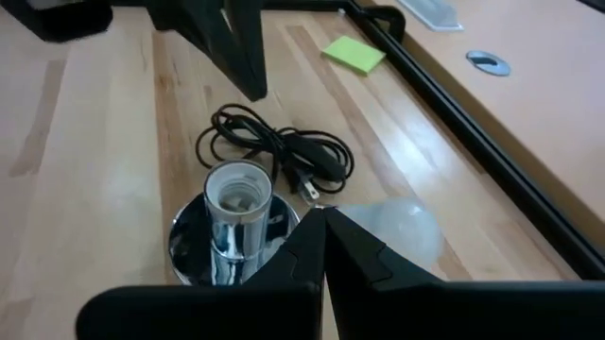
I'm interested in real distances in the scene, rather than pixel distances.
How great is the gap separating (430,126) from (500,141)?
99 mm

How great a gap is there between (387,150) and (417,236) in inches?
4.16

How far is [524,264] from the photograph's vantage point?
27.1 cm

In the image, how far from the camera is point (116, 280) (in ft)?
0.680

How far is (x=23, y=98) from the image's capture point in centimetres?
29.7

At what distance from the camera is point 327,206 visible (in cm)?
27.7

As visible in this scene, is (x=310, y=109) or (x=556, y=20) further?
(x=556, y=20)

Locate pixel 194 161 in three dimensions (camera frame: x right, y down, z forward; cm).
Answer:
(-9.9, -0.8, 28.4)

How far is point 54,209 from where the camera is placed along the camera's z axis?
231 millimetres

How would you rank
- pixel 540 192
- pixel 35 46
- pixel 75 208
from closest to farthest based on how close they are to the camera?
pixel 75 208
pixel 540 192
pixel 35 46

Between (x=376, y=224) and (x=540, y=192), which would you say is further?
(x=540, y=192)

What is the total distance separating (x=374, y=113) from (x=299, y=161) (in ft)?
0.463

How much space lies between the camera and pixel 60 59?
0.344 m

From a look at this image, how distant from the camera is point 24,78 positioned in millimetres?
314

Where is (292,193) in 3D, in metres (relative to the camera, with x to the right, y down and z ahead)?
(-0.009, 0.021, 0.280)

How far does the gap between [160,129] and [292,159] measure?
0.134 meters

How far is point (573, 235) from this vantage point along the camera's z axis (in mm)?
281

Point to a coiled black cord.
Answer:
[279, 152]
